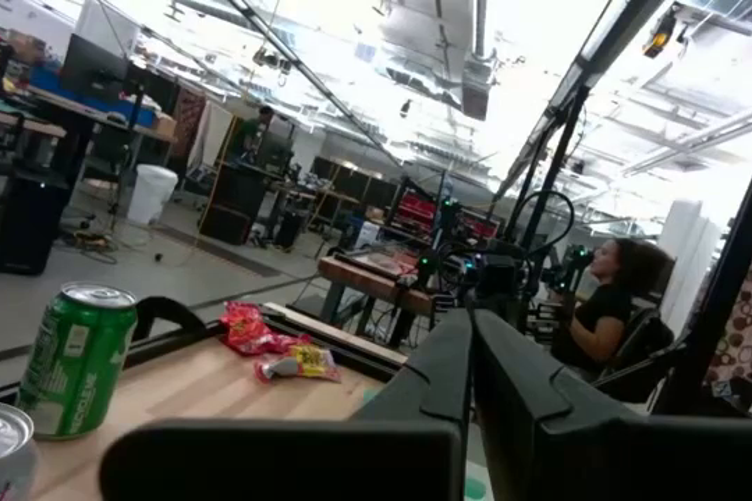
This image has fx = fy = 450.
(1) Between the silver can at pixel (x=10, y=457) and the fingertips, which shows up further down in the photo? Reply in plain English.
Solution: In the photo, the silver can at pixel (x=10, y=457) appears further down.
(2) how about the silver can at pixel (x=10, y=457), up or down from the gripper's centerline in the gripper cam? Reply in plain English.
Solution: It has to go down to point at the silver can at pixel (x=10, y=457).
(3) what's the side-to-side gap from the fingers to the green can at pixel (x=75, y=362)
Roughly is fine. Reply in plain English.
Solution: Roughly 12 in left for the green can at pixel (x=75, y=362).
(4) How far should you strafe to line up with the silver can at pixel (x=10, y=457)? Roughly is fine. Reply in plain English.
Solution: Something like 8 in left.
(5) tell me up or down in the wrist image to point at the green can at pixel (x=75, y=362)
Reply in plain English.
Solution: It has to go down to point at the green can at pixel (x=75, y=362).
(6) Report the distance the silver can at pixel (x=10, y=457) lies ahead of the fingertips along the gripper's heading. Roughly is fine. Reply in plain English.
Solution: Roughly 2 in.
